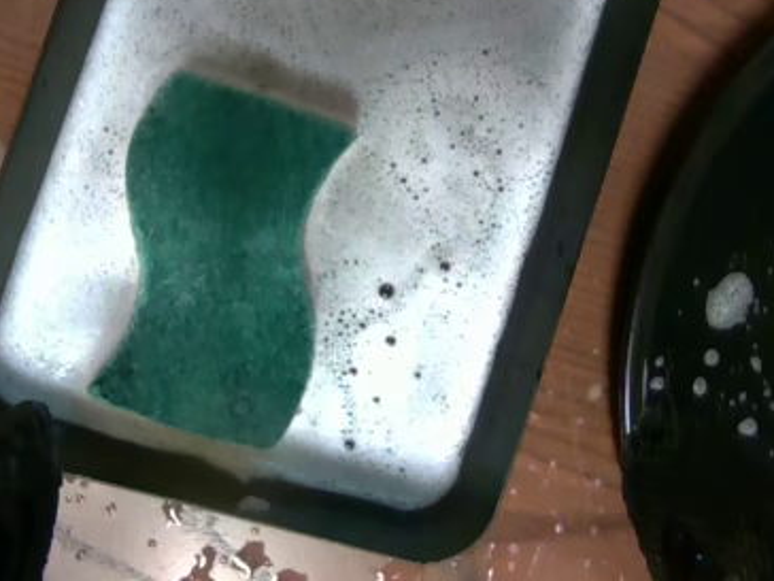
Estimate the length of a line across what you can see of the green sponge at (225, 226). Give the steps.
Actual size ≈ 12.0 cm
Opposite edges: (189, 429), (249, 94)
Apparent size = √((249 − 189)² + (429 − 94)²) = 340 px
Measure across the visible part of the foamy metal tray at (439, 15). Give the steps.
Actual size ≈ 19.9 cm
Opposite edges: (47, 44), (589, 214)
Apparent size = √((589 − 47)² + (214 − 44)²) = 568 px
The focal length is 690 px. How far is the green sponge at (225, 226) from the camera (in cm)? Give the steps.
Depth = focal length × actual size ÷ apparent size = 690 × 12.0 ÷ 340 = 24.4 cm
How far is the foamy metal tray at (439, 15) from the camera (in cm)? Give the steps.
Depth = focal length × actual size ÷ apparent size = 690 × 19.9 ÷ 568 = 24.2 cm
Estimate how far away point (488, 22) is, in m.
0.26
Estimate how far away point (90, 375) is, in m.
0.24
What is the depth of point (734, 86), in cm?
27.0
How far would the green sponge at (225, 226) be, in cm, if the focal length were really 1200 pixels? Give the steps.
Depth = focal length × actual size ÷ apparent size = 1200 × 12.0 ÷ 340 = 42.4 cm
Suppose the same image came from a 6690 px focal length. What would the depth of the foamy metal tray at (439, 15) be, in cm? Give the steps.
Depth = focal length × actual size ÷ apparent size = 6690 × 19.9 ÷ 568 = 234.4 cm
